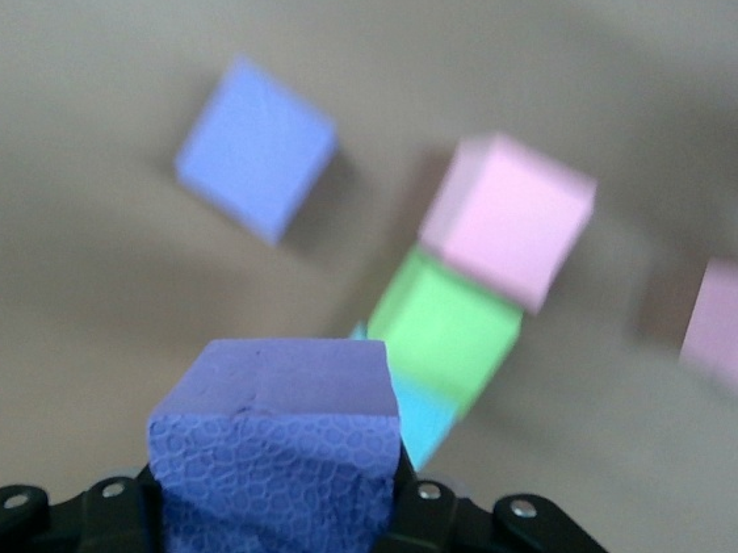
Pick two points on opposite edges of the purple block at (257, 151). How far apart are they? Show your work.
True span ≈ 6.1 cm
Endpoints: (203, 114), (310, 187)
Span in the image = √((310 − 203)² + (187 − 114)²) = 130 px
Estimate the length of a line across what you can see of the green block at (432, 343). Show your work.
True span ≈ 6.0 cm
Endpoints: (411, 379), (470, 282)
Span in the image = √((470 − 411)² + (379 − 282)²) = 114 px
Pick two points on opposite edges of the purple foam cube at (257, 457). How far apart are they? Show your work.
True span ≈ 5.6 cm
Endpoints: (150, 457), (398, 457)
Span in the image = 398 − 150 = 248 px
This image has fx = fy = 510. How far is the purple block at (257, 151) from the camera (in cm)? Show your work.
Depth = focal length × true span / span in the image = 510 × 6.1 / 130 = 23.9 cm
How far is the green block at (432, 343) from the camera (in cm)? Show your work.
Depth = focal length × true span / span in the image = 510 × 6.0 / 114 = 26.8 cm
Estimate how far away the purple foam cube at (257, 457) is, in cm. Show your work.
Depth = focal length × true span / span in the image = 510 × 5.6 / 248 = 11.5 cm
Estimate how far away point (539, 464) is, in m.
0.351
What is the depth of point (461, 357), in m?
0.269
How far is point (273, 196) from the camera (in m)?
0.247
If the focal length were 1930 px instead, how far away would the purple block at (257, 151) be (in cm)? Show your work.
Depth = focal length × true span / span in the image = 1930 × 6.1 / 130 = 90.6 cm
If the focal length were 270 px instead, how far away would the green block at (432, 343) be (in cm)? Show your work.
Depth = focal length × true span / span in the image = 270 × 6.0 / 114 = 14.2 cm
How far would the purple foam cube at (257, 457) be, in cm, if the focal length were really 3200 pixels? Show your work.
Depth = focal length × true span / span in the image = 3200 × 5.6 / 248 = 72.3 cm
